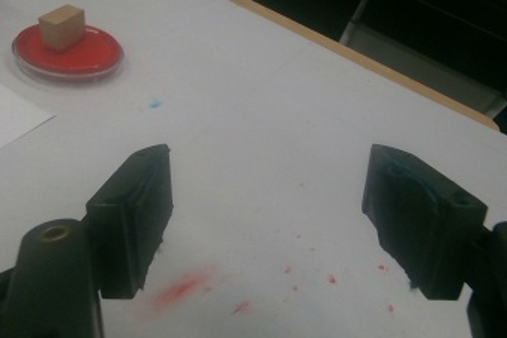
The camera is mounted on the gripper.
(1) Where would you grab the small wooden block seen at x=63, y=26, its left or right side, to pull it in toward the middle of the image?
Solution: Right
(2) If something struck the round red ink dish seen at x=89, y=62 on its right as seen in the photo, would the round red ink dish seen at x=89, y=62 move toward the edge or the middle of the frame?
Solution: The edge
